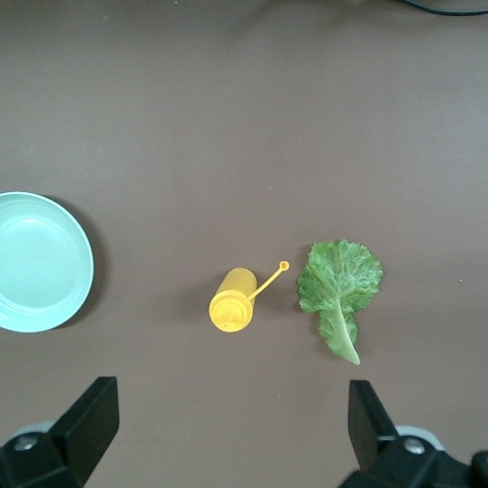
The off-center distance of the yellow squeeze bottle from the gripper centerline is 1.9 centimeters left.
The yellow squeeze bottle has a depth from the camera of 41.7 centimeters.
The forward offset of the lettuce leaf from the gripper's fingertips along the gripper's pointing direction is 38.1 centimeters.
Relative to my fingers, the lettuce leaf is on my right.
